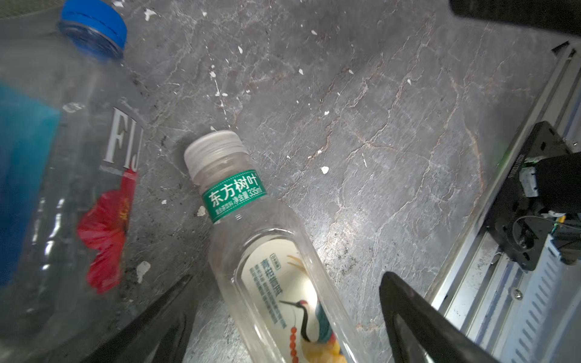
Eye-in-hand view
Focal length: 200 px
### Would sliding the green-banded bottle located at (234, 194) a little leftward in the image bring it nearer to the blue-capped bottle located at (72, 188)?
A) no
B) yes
B) yes

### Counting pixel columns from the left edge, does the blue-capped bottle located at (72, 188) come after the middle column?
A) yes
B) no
B) no

